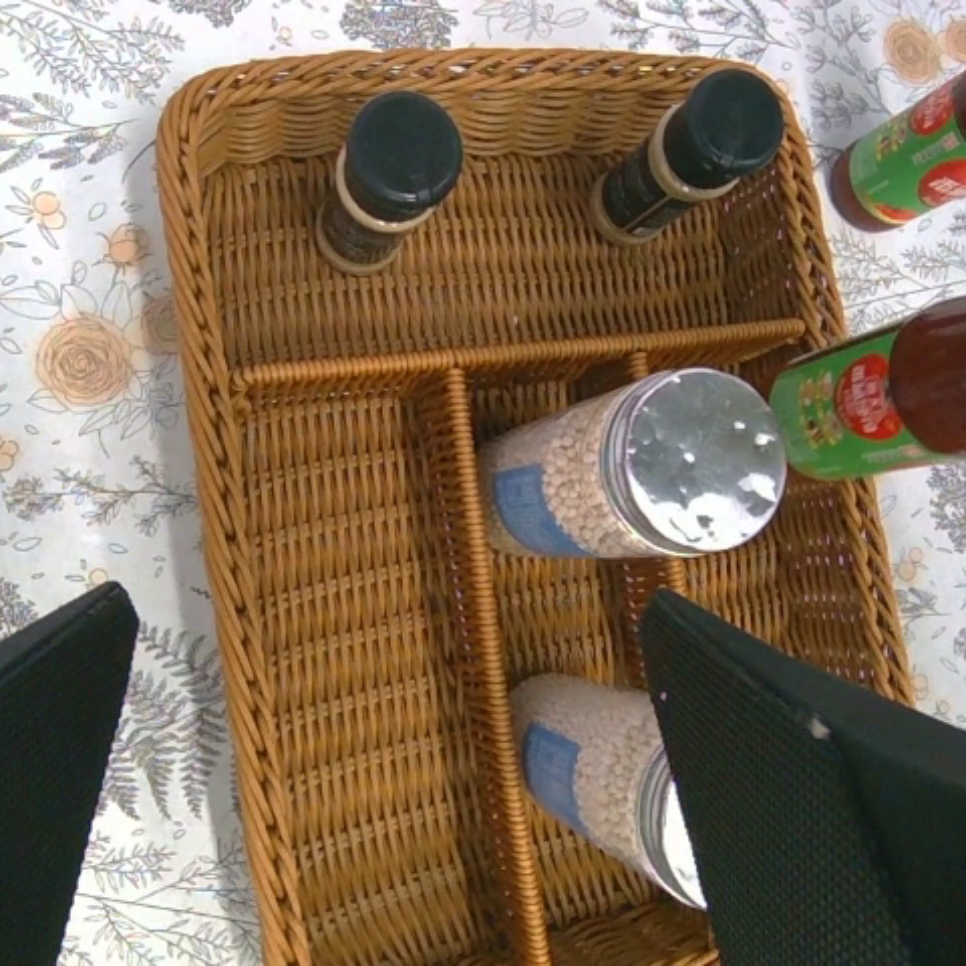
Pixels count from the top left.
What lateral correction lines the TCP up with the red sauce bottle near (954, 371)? For the red sauce bottle near (954, 371): 17.1cm to the right.
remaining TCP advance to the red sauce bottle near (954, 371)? 11.5cm.
